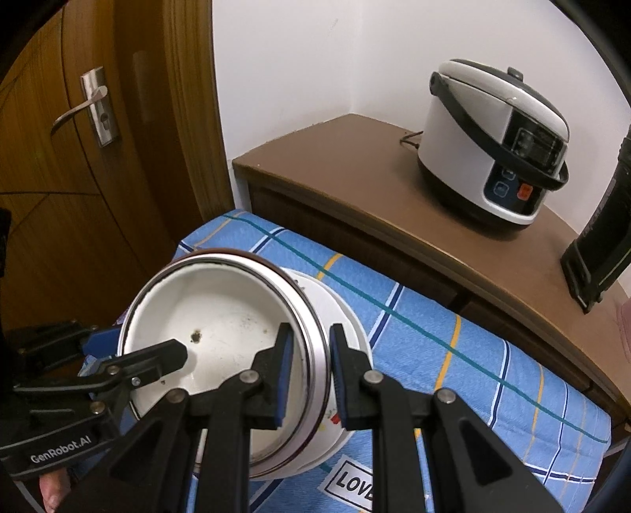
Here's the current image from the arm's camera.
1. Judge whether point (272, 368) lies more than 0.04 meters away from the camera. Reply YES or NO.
YES.
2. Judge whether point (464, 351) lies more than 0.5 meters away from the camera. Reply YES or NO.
NO.
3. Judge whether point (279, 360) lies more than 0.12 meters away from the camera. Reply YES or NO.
NO.
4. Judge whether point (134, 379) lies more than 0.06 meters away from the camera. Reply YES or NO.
YES.
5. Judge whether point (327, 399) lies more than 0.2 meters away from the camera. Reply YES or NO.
NO.
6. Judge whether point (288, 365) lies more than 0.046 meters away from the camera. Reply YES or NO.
YES.
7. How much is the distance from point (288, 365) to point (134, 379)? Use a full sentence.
A straight line from point (288, 365) to point (134, 379) would be 0.077 meters long.
